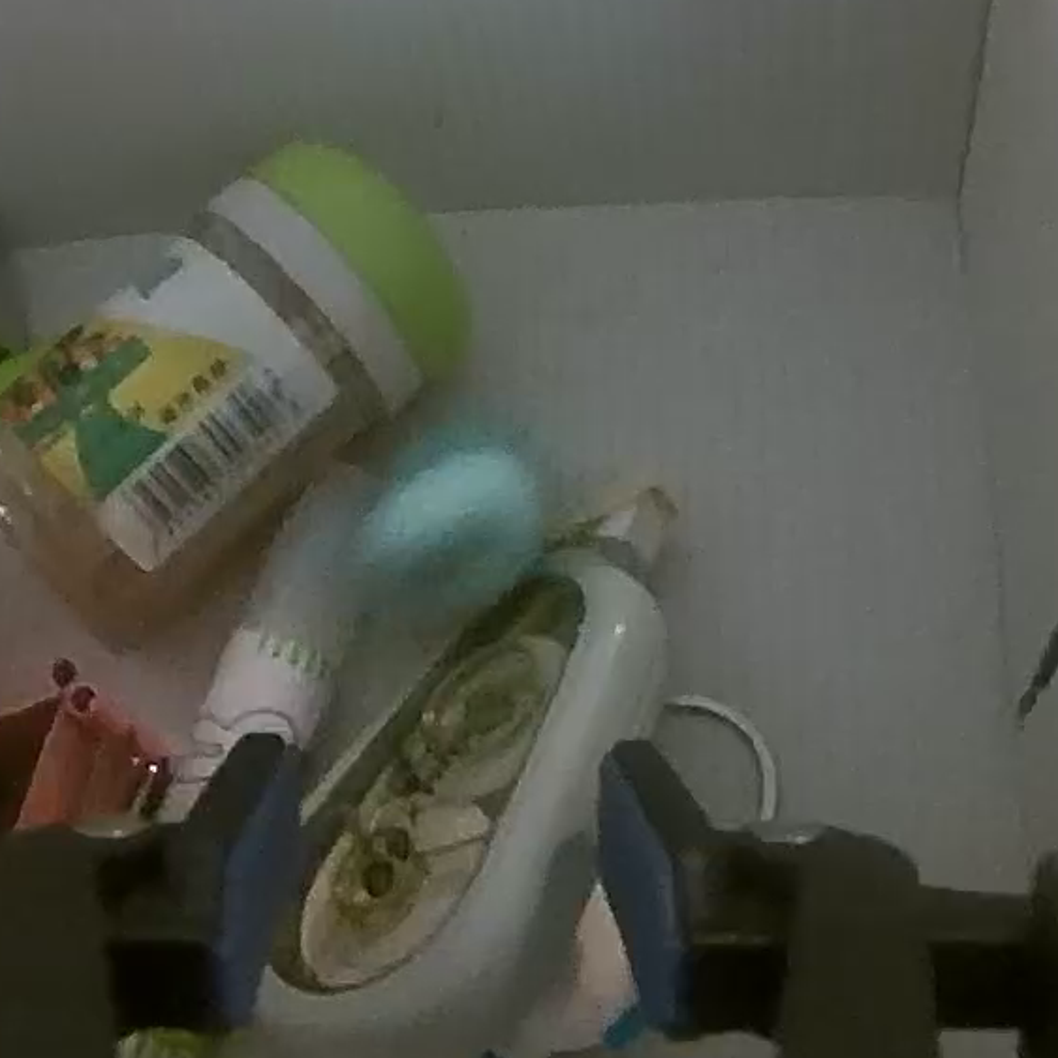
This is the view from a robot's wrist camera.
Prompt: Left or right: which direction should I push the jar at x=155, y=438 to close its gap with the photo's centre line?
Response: right

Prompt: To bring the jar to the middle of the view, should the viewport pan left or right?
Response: left

